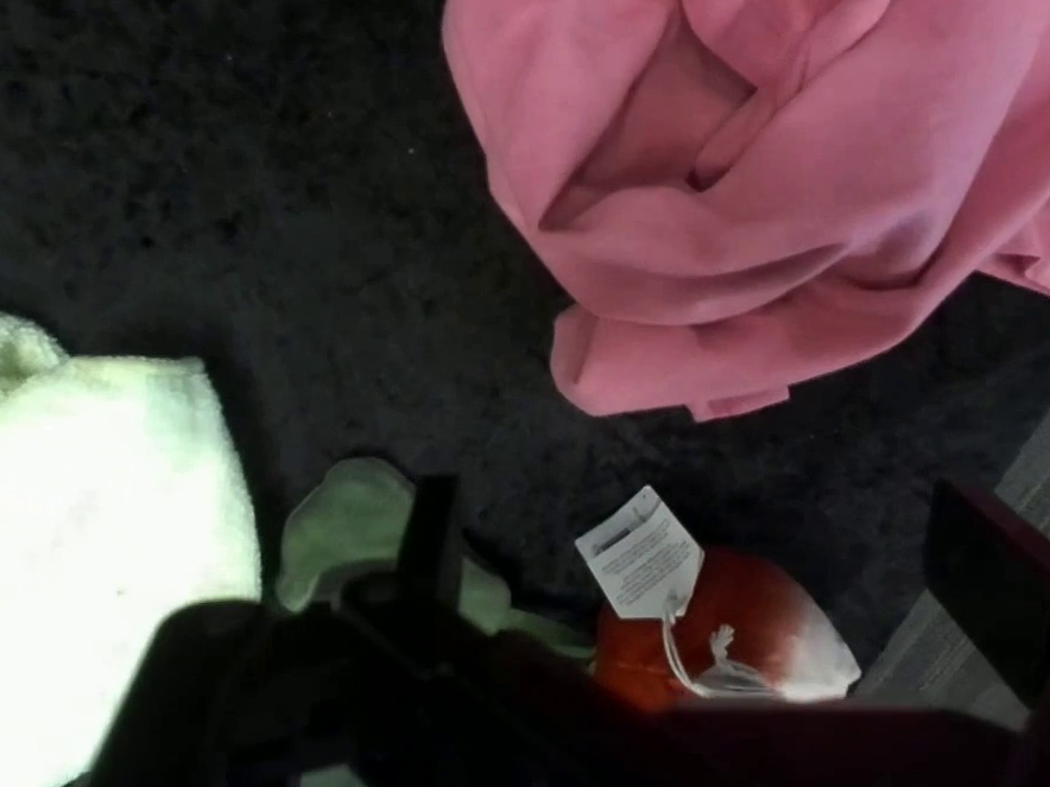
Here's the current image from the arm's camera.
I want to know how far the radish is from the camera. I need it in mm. 264
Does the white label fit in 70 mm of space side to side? Yes.
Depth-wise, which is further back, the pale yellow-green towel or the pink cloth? pale yellow-green towel
